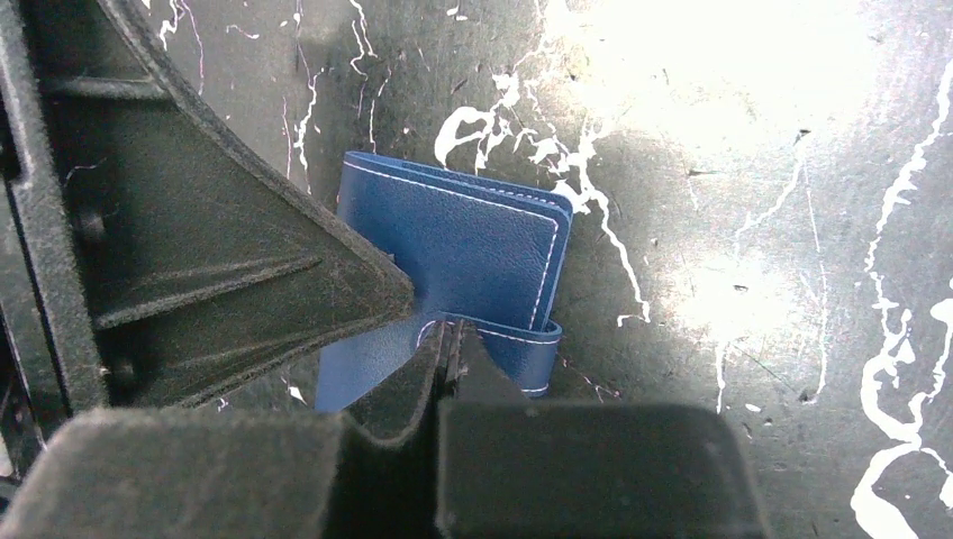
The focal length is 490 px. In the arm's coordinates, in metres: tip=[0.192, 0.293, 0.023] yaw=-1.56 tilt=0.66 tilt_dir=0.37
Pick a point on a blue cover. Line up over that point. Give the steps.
Blue cover: at (471, 230)
Spot straight below the gripper: (470, 309)
Offset right in the picture ~ 0.006 m
Offset up in the picture ~ 0.032 m
Picture right, in the arm's axes = (cos(yaw), sin(yaw)) = (cos(-1.56), sin(-1.56)) = (0.011, -1.000)
Picture up, in the arm's axes = (-sin(yaw), cos(yaw)) = (1.000, 0.011)
Move = offset right * picture right + offset up * picture up = 0.006 * (0.011, -1.000) + 0.032 * (1.000, 0.011) = (0.032, -0.006) m
Goal = tip + move = (0.192, 0.293) + (0.032, -0.006) = (0.224, 0.287) m
Length of the move = sqrt(0.032**2 + (-0.006)**2) = 0.033 m
Lined up before moving (within 0.02 m)? 0.033 >= 0.02, so no
